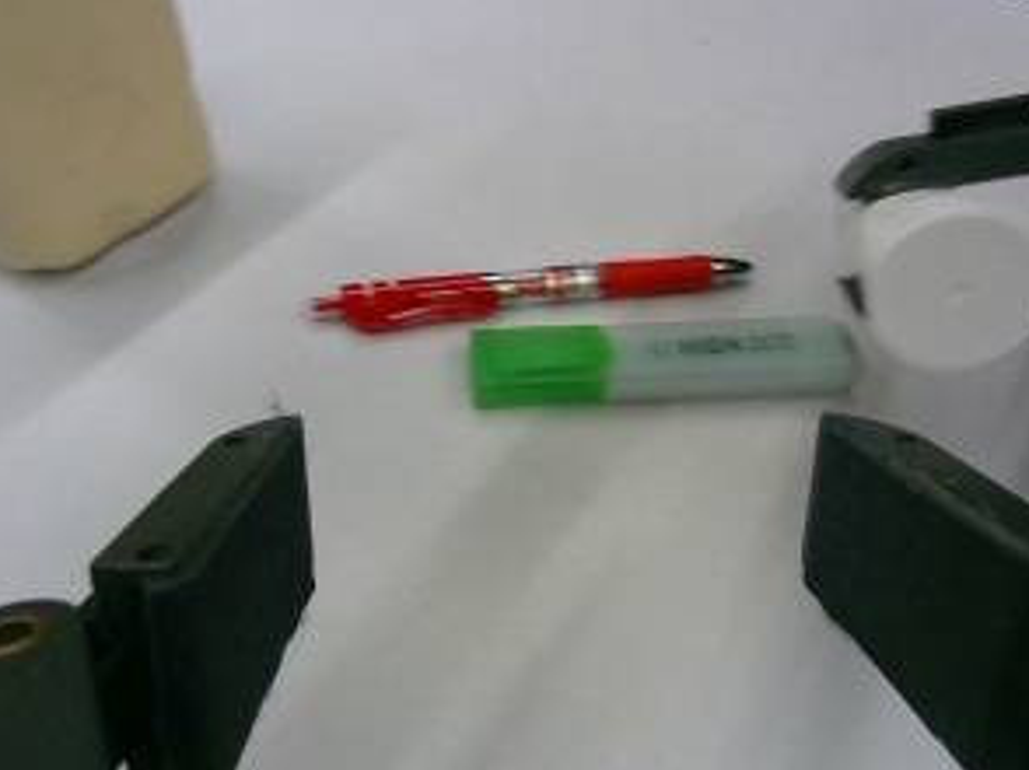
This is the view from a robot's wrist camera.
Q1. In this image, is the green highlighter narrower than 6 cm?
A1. yes

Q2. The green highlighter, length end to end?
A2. 11.8 cm

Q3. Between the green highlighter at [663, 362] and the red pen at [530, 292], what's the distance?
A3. 5.0 cm

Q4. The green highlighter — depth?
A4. 22.6 cm

